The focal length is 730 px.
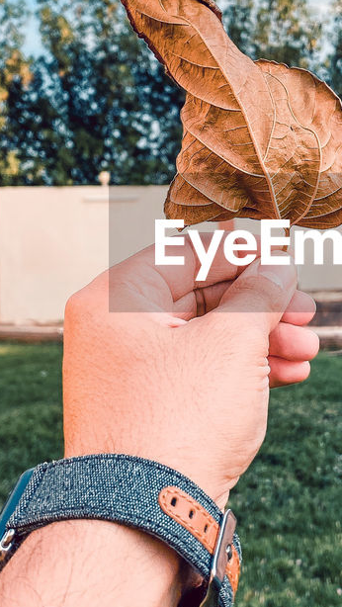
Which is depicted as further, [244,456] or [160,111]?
[160,111]

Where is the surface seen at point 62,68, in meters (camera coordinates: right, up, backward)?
(-2.54, 5.52, -16.95)

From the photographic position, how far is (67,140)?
16.7 meters

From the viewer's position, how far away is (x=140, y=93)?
16843 millimetres

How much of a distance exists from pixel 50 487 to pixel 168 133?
54.0ft

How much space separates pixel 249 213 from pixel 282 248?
8 centimetres

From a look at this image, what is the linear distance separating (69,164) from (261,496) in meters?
13.6

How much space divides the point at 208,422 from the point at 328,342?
24.7 feet

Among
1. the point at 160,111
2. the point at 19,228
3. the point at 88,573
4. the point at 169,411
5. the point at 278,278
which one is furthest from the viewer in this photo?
the point at 160,111

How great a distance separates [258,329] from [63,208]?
1274 centimetres

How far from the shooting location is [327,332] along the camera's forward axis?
8.62 metres

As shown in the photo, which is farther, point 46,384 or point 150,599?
point 46,384

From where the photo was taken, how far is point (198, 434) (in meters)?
0.75

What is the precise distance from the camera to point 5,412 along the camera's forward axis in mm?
5320

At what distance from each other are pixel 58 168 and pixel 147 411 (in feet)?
52.0

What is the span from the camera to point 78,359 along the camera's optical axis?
816 mm

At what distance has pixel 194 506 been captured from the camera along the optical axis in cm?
68

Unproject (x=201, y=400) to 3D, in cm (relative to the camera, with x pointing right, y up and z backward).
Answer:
(3, -10, -77)

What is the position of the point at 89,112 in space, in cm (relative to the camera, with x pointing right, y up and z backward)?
(-190, 449, -1695)

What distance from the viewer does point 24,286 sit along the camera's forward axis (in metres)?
13.4

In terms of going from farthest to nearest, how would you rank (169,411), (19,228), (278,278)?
(19,228) → (278,278) → (169,411)

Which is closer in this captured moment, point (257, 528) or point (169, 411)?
point (169, 411)

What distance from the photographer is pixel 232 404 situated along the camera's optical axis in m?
0.79
